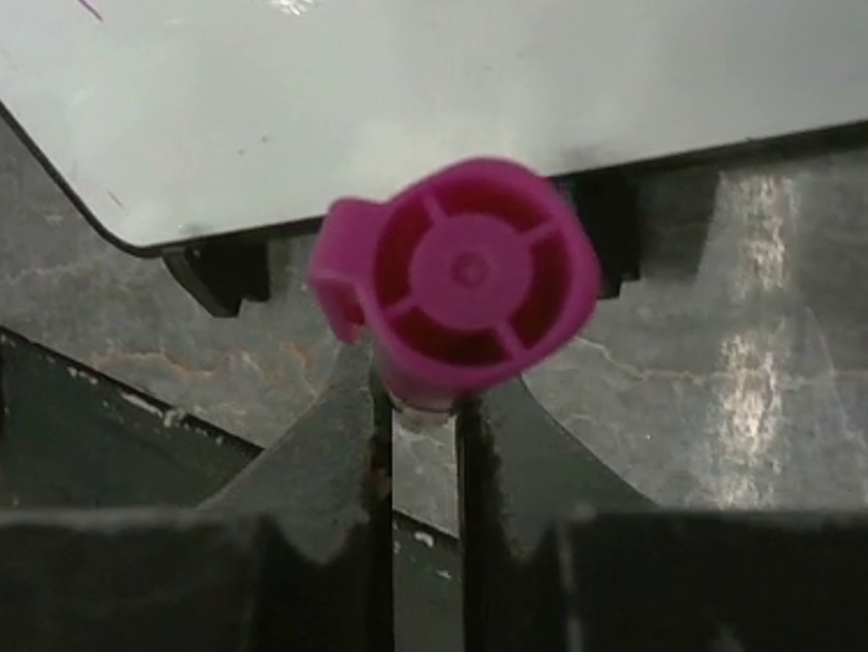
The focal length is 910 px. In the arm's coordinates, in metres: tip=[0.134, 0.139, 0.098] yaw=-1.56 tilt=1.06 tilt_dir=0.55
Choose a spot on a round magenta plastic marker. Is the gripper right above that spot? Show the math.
Round magenta plastic marker: at (465, 272)
Going straight down, the gripper lands at: (690, 295)
Offset right in the picture ≈ 0.063 m (as if seen from straight overhead; perspective puts the point's pixel left of the landing spot)
Offset up in the picture ≈ 0.019 m
Picture right, in the arm's axes = (cos(yaw), sin(yaw)) = (cos(-1.56), sin(-1.56)) = (0.011, -1.000)
Picture up, in the arm's axes = (-sin(yaw), cos(yaw)) = (1.000, 0.011)
Move = offset right × picture right + offset up × picture up = 0.063 × (0.011, -1.000) + 0.019 × (1.000, 0.011) = (0.020, -0.063) m
Target = tip + move = (0.134, 0.139) + (0.020, -0.063) = (0.154, 0.076) m
Length of the move = √(0.020² + (-0.063)²) = 0.066 m
Lined up (within 0.02 m)? 0.066 ≥ 0.02, so no
